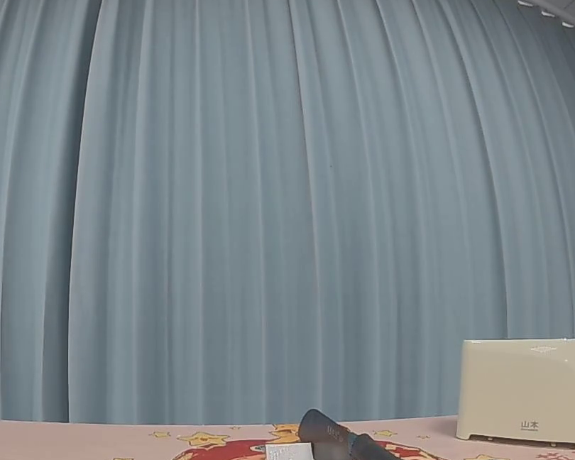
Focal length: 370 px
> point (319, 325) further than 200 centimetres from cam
no
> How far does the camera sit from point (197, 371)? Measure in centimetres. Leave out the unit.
104.2
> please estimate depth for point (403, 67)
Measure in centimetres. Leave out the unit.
158.5
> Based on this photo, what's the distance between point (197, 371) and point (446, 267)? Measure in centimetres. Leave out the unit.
96.1
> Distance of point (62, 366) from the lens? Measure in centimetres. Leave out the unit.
95.1
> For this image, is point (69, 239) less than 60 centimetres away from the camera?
no
